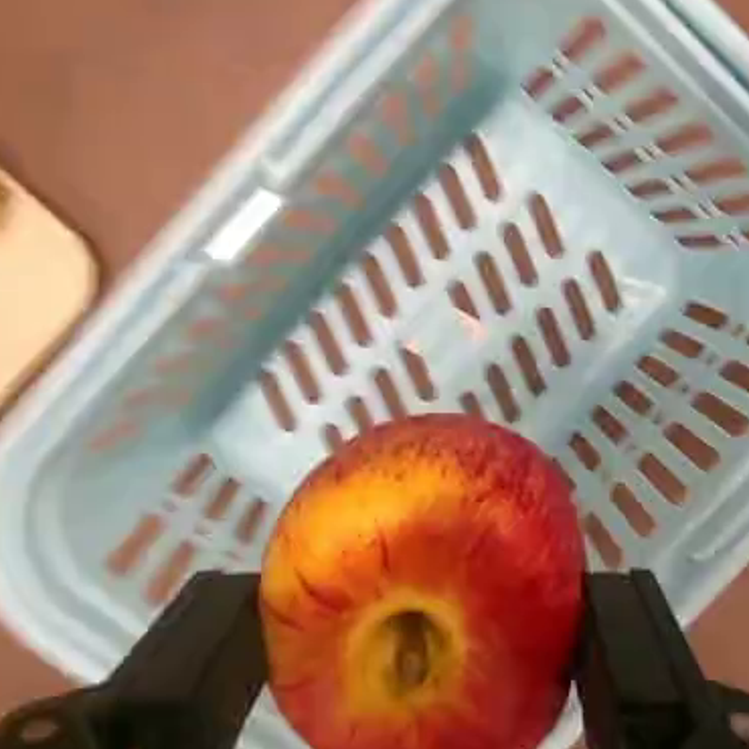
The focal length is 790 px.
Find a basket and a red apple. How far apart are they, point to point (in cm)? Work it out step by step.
Basket: at (541, 207), depth ~ 44.0 cm
Red apple: at (424, 557), depth ~ 12.0 cm
Gap across the image ~ 11.9 cm
Depth gap = 44.0 - 12.0 = 32.0 cm
Straight-line distance = sqrt(gap across the image**2 + depth gap**2) = sqrt(11.9**2 + 32.0**2) = 34.1 cm
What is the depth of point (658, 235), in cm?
44.0
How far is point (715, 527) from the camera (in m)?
0.30
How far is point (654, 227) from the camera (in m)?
0.43
